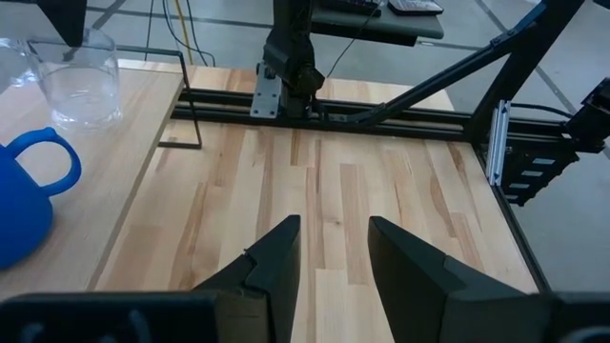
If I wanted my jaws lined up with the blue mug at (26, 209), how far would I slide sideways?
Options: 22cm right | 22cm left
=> 22cm left
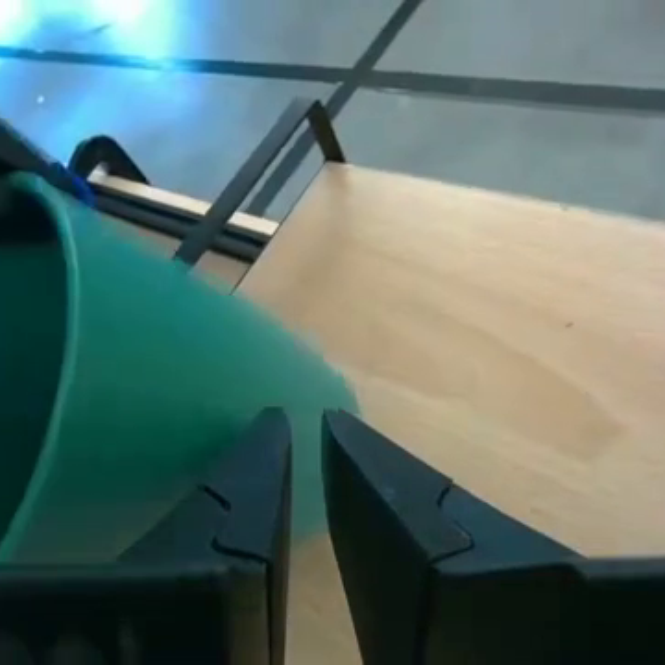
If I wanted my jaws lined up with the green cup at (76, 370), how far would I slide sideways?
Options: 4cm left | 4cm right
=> 4cm left
